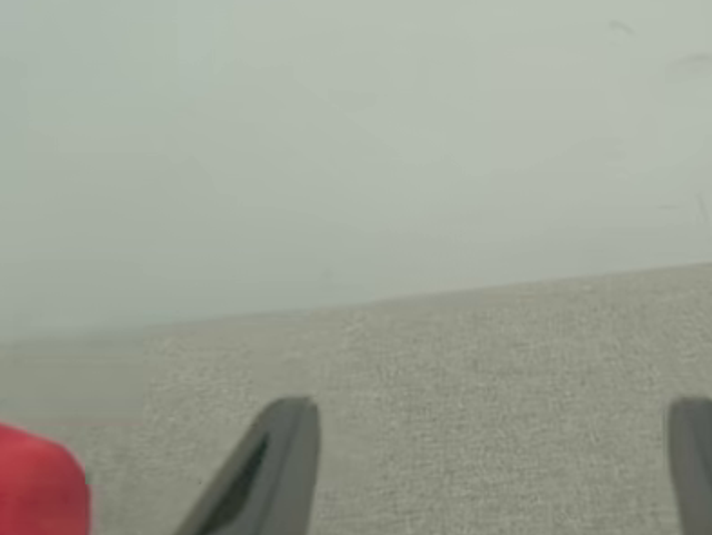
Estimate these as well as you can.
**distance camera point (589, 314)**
Roughly 416mm

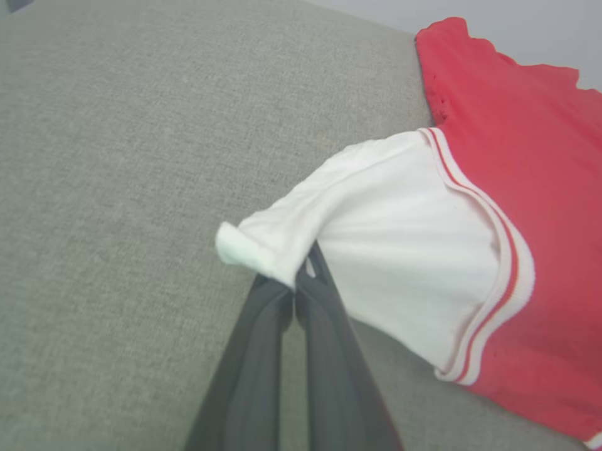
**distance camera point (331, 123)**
Roughly 217mm

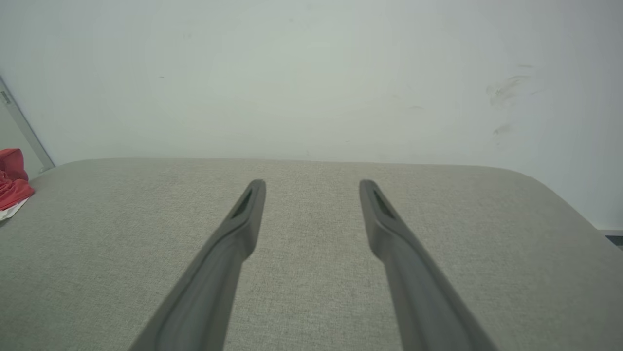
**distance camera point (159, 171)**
Roughly 489mm

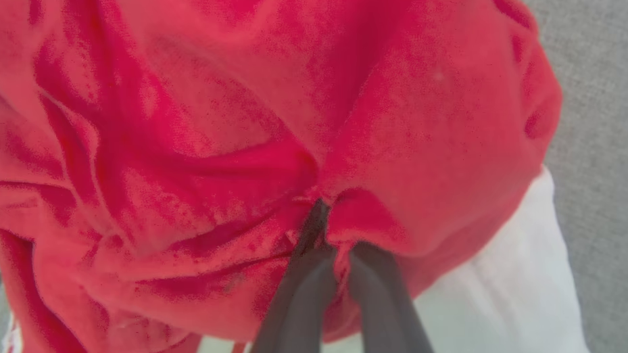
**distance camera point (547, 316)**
Roughly 99mm

